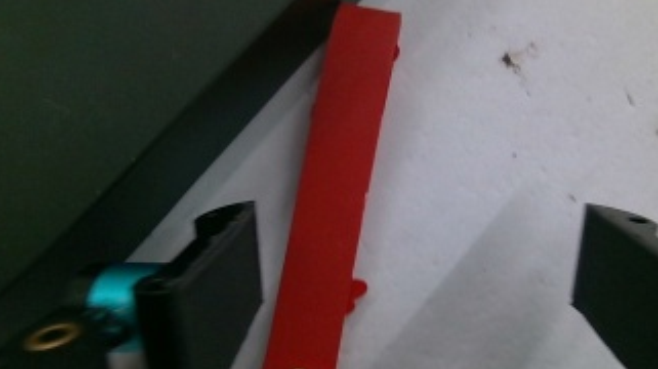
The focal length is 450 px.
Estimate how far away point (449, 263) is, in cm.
11.6
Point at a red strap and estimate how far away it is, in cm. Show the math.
Location: (316, 294)
Endpoints: (293, 222), (357, 235)
Span in pixels = √((357 - 293)² + (235 - 222)²) = 65 px
True span ≈ 1.5 cm
Distance from the camera = focal length · true span / span in pixels = 450 · 1.5 / 65 = 10.4 cm
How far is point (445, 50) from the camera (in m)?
0.130
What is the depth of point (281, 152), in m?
0.117
